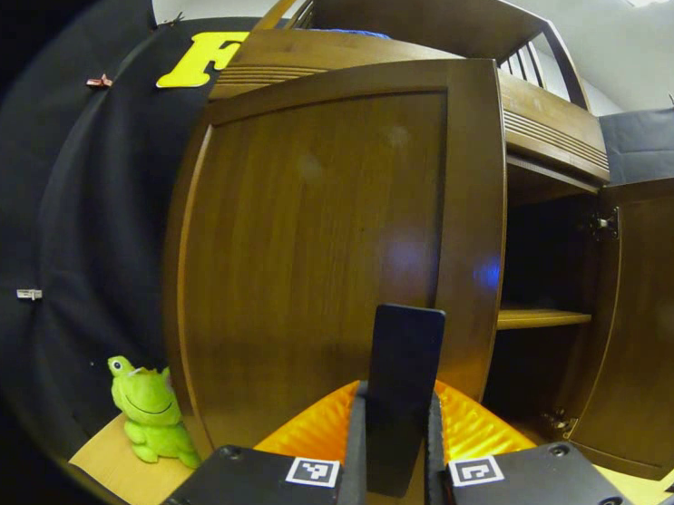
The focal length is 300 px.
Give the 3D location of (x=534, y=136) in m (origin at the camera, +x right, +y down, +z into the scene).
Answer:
(0.238, -0.168, 0.272)

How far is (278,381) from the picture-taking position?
7.45 inches

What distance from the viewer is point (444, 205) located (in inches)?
5.66

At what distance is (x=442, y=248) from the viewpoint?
0.14 meters

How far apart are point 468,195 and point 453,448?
0.435 ft

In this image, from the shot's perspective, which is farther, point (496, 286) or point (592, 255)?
point (592, 255)

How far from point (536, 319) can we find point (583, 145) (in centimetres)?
29.8

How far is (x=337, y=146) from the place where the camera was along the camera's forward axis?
0.574ft

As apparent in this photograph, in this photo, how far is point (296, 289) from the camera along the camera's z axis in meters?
0.18

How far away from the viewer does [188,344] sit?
0.778 feet

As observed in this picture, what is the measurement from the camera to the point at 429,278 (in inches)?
5.71

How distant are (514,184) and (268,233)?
1.151ft

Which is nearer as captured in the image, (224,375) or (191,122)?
(224,375)

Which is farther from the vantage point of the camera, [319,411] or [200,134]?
[200,134]

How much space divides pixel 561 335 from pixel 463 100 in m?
0.45

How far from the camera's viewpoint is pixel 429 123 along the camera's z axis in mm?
150

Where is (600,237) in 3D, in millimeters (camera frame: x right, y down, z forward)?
(383, -27, 295)
